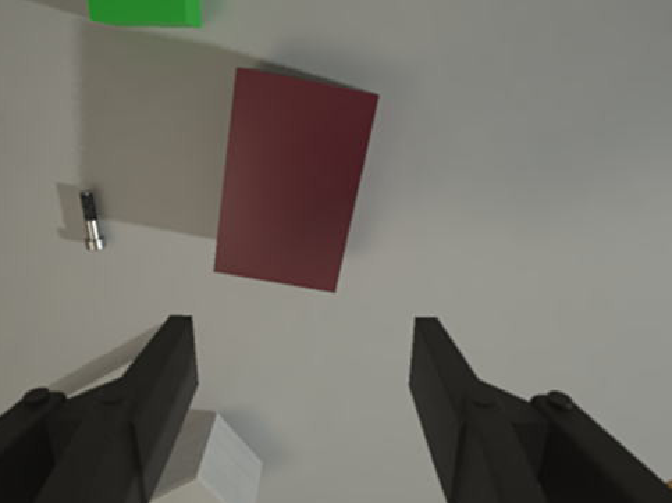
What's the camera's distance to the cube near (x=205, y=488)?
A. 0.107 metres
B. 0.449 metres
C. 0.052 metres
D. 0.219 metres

D.

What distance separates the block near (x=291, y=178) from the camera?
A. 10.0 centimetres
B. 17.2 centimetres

B.

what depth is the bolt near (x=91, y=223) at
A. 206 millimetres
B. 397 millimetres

A.

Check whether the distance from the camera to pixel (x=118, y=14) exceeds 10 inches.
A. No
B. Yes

A.

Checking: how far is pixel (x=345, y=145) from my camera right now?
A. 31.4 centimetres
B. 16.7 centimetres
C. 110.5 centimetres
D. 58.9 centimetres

B.

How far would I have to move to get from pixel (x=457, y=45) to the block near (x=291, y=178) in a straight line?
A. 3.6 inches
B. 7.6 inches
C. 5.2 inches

A.

